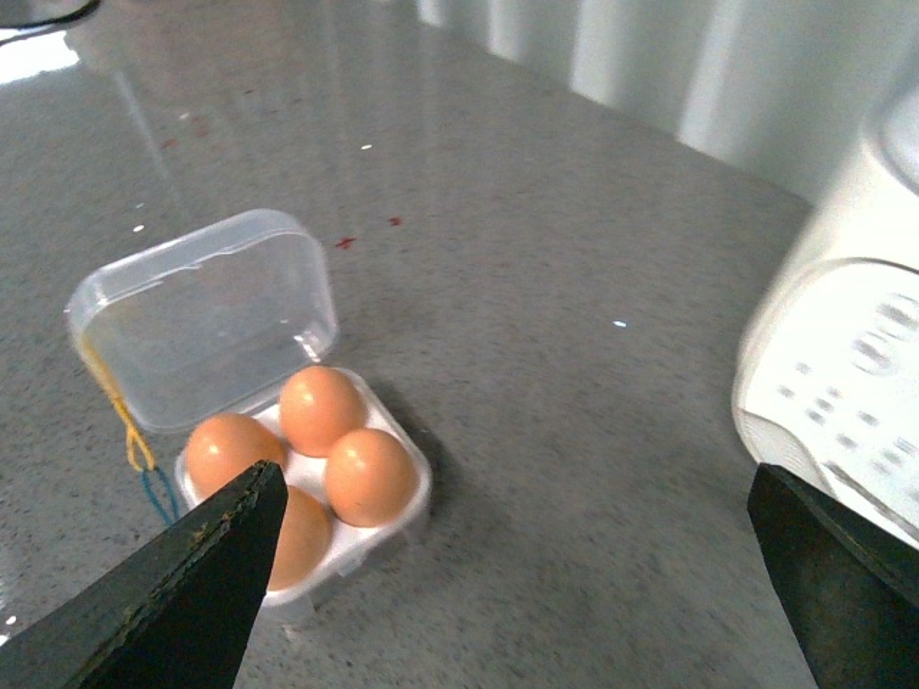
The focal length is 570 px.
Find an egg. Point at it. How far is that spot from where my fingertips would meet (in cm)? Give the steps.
Where the fingertips would meet: pixel (505, 480), depth ≈ 10.0 cm
Egg: pixel (371, 477), depth ≈ 24.7 cm
Forward = object depth − fingertip depth = 24.7 − 10.0 = 14.7 cm
Right of the fingertips ≈ -4.7 cm
Down from the fingertips ≈ 3.2 cm
Straight-line distance = √(forward² + right² + down²) = √(14.7² + (-4.7)² + 3.2²) = 15.8 cm
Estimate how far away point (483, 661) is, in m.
0.25
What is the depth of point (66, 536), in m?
0.29
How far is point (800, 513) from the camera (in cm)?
8.7
